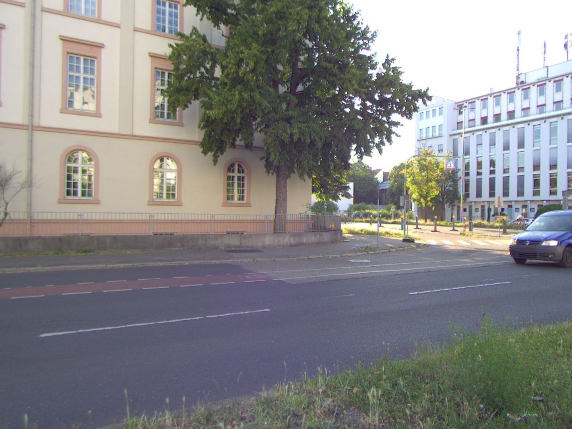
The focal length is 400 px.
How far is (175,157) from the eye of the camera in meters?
20.0

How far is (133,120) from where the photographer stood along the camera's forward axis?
19344 mm

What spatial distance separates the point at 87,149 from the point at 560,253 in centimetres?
1904

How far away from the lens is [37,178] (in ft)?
58.6

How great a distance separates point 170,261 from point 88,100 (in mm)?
10171

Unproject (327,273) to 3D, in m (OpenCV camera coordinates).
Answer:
(1.07, 1.44, 9.97)

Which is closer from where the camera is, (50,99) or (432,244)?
(50,99)

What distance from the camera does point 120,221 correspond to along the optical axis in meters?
19.1

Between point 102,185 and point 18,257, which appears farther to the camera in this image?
point 102,185

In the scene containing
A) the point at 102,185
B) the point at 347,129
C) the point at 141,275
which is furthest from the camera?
the point at 102,185

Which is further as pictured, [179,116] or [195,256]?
[179,116]

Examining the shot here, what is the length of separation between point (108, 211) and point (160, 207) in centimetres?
219

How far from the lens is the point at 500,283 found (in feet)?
26.3

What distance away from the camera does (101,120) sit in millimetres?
18846

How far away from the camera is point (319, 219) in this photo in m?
19.9

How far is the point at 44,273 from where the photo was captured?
10.6 m

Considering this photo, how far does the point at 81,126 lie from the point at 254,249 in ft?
32.0

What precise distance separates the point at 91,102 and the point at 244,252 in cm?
1018

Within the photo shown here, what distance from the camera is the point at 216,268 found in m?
11.5

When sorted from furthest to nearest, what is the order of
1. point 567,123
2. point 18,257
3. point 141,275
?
point 567,123
point 18,257
point 141,275

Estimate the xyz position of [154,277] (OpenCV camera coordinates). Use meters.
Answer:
(-3.03, 1.41, 9.63)

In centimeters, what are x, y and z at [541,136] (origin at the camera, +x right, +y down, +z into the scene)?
(3804, -1114, 5547)

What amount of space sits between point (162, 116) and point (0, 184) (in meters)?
7.01
